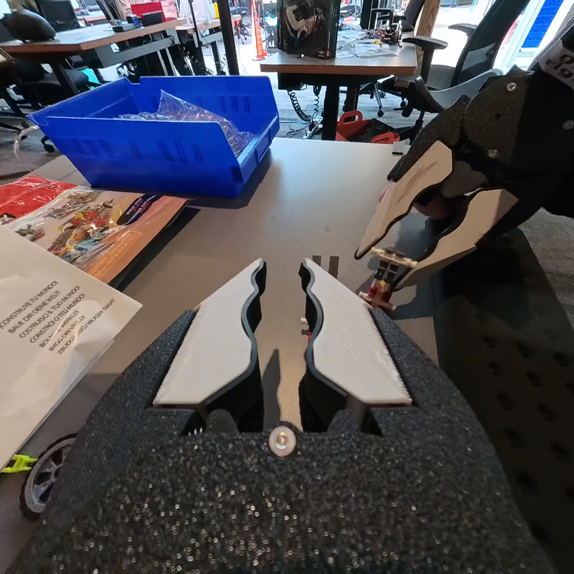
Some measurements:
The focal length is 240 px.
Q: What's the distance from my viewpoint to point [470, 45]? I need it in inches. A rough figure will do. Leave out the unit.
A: 48
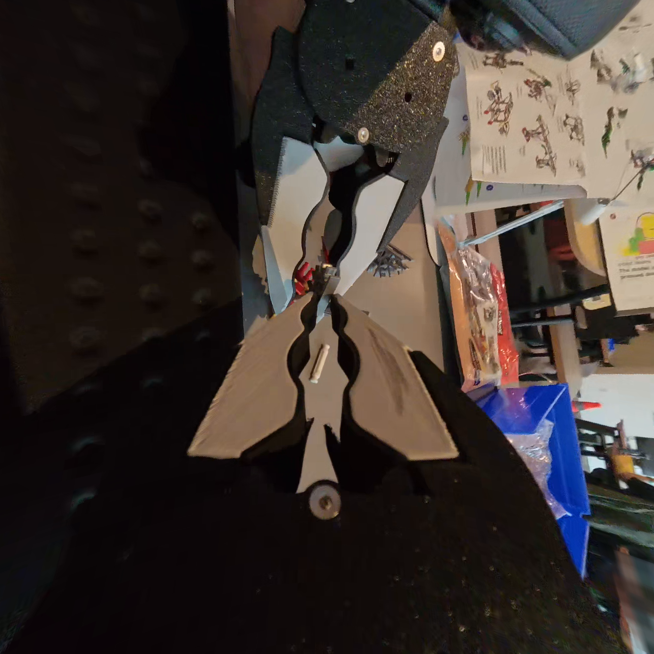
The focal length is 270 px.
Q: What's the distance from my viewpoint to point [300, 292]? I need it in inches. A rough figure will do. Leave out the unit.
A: 7
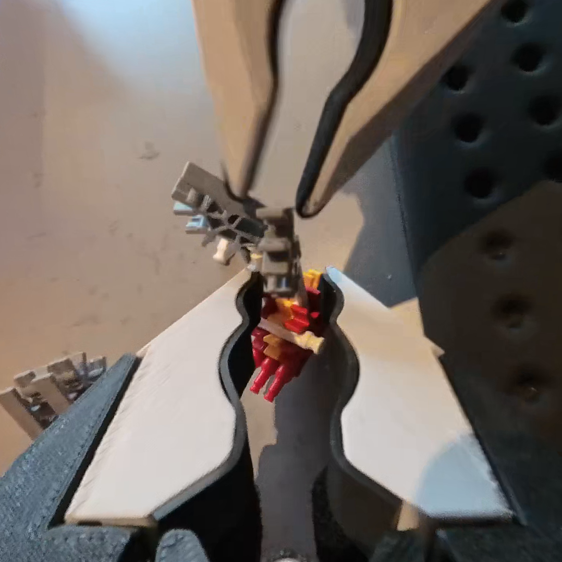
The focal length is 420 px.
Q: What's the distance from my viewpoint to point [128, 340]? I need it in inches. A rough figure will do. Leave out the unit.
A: 8
